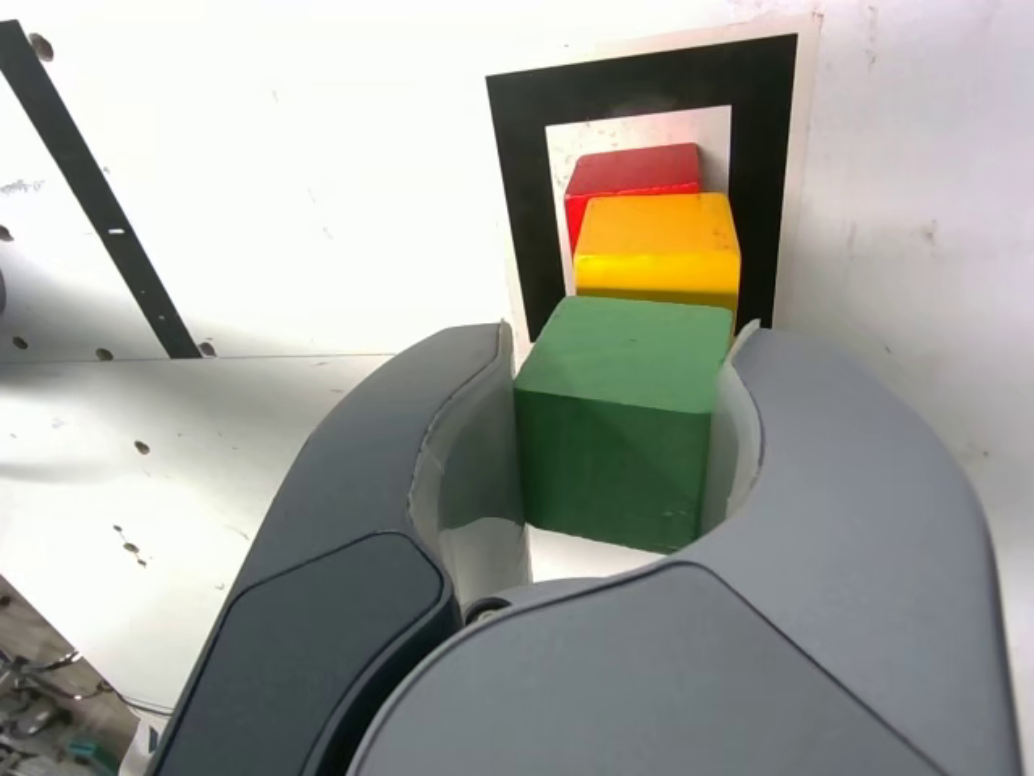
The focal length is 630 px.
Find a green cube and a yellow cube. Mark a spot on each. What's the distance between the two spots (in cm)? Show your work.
Green cube: at (616, 380), depth ~ 11.5 cm
Yellow cube: at (658, 249), depth ~ 15.4 cm
Offset in the image plane ~ 3.7 cm
Depth offset = 15.4 - 11.5 = 3.9 cm
Distance = sqrt(offset in the image plane**2 + depth offset**2) = sqrt(3.7**2 + 3.9**2) = 5.4 cm
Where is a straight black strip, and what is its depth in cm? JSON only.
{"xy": [99, 198], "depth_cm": 26.9}
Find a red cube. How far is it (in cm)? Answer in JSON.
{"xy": [666, 168], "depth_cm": 19.5}
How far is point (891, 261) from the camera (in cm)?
22.0
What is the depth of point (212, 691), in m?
0.061
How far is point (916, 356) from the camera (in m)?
0.240
